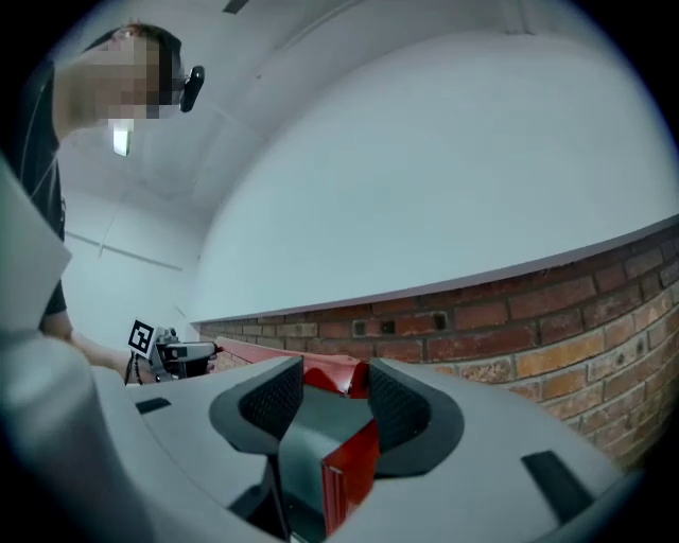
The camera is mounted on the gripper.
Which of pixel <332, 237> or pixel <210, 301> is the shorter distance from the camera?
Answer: pixel <332, 237>
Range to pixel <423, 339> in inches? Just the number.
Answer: 12.5
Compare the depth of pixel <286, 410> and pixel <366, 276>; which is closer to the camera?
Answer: pixel <286, 410>
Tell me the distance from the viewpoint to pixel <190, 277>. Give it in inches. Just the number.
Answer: 64.4
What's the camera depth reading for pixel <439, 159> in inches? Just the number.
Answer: 9.7
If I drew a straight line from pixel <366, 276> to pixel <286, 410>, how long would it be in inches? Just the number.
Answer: 9.4
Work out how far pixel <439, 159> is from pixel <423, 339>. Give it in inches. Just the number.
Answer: 14.9
